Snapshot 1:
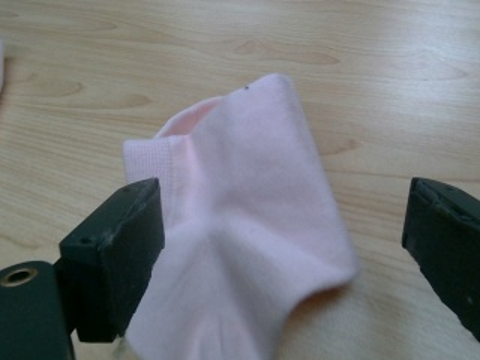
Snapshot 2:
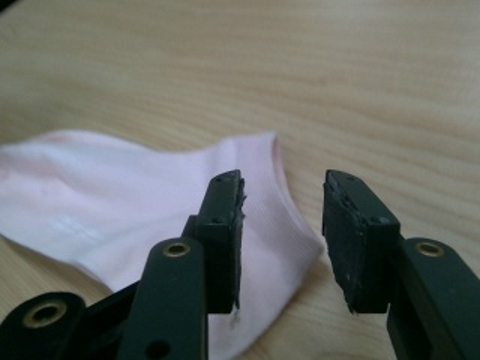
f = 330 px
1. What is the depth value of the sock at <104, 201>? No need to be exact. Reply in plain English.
The depth is 18 centimetres.
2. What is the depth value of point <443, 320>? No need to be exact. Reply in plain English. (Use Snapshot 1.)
About 11 centimetres from the camera.
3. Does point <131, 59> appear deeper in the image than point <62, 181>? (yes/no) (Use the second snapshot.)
Yes
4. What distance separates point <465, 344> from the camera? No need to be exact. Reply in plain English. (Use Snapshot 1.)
Close to 10 centimetres.
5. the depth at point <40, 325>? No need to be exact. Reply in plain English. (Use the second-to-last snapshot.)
Somewhere near 5 centimetres.
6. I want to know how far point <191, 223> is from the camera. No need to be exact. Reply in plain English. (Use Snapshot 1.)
Somewhere near 12 centimetres.
